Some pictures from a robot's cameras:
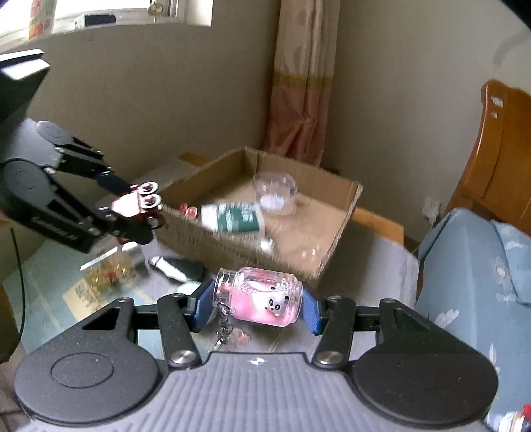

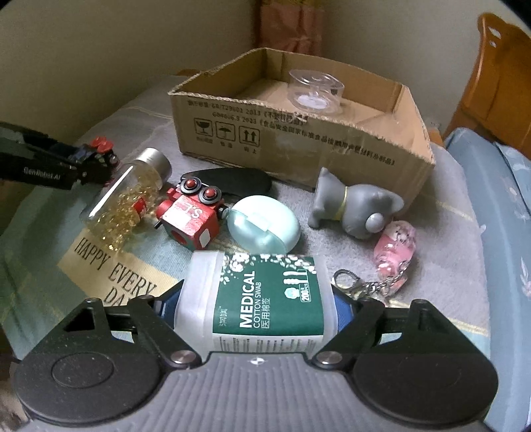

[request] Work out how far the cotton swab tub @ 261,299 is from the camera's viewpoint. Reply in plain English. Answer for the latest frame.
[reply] The camera is 11 cm from the cotton swab tub @ 261,299.
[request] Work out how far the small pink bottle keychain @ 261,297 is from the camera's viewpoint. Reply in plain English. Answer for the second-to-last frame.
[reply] I'd say 13 cm.
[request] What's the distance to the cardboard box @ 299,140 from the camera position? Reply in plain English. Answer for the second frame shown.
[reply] Its depth is about 20 cm.
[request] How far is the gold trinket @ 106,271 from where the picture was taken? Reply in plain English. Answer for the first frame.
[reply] Roughly 27 cm.
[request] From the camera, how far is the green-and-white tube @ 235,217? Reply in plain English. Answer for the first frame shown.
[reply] 33 cm or so.
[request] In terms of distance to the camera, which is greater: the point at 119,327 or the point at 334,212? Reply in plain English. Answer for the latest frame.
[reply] The point at 334,212, by depth.
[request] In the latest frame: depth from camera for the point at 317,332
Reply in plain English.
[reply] Close to 10 cm.
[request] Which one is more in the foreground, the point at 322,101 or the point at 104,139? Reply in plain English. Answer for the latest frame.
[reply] It looks like the point at 104,139 is nearer.
